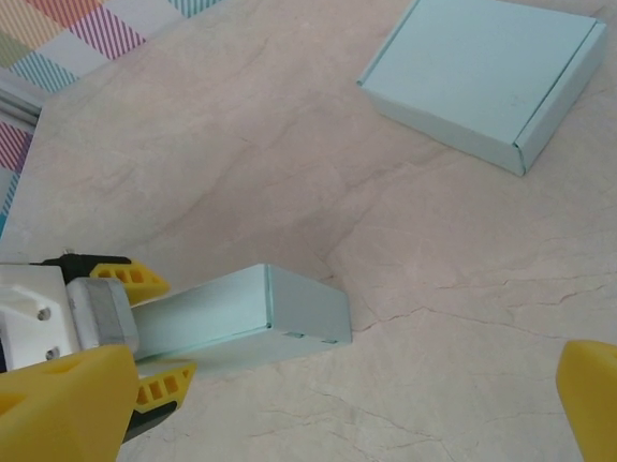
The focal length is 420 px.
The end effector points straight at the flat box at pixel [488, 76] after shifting 0.10 m right and 0.02 m up.
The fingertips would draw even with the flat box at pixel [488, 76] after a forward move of 0.24 m.
